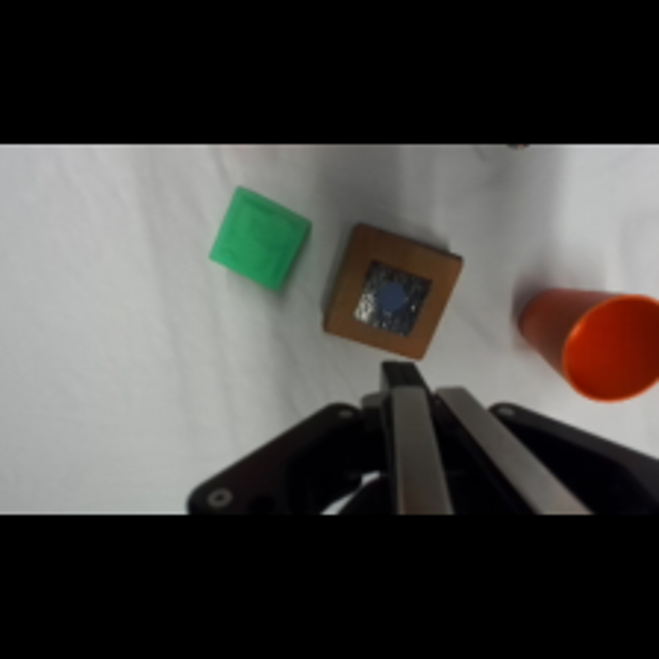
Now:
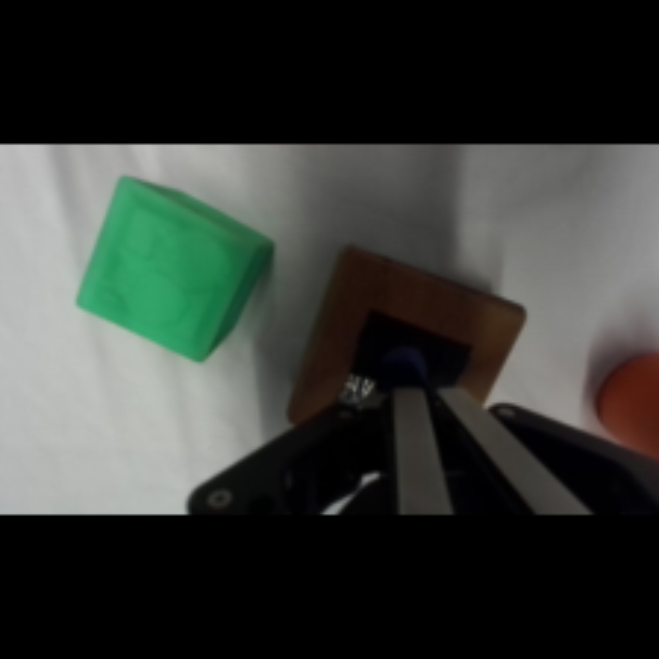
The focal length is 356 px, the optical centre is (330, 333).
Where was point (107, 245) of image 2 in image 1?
[227, 224]
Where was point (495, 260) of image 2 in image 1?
[450, 230]
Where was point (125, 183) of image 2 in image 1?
[239, 190]
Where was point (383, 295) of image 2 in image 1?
[379, 250]
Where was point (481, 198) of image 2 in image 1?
[439, 191]
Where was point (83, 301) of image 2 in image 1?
[213, 256]
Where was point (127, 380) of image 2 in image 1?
[217, 313]
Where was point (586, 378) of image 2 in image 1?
[512, 306]
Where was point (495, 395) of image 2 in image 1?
[453, 319]
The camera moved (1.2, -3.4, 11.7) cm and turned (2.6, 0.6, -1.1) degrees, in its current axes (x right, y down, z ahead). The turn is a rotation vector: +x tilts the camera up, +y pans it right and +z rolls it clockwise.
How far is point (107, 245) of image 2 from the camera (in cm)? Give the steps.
In image 1: (227, 224)
Lens distortion: small
Without the rotation = (227, 224) rotated by (-2.6, -0.6, 1.1) degrees = (226, 239)
Shift in x = 226 - 107 = 119 px
Pixels from centre = 226 - 330 = -104 px
Depth = (focal length * move right - pixels from centre * move ahead) / shift = (356 * 1.2 - (-104) * 11.7) / 119 = (427.2 - (-1216.8)) / 119 = 1644 / 119 = 13.8 cm
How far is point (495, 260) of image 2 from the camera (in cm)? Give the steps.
In image 1: (450, 230)
Lens distortion: small
Without the rotation = (450, 230) rotated by (-2.6, -0.6, 1.1) degrees = (446, 250)
Shift in x = 446 - 495 = -49 px
Pixels from centre = 446 - 330 = 116 px
Depth = (focal length * move right - pixels from centre * move ahead) / shift = (356 * 1.2 - 116 * 11.7) / (-49) = (427.2 - 1357.2) / (-49) = -930 / (-49) = 19.0 cm
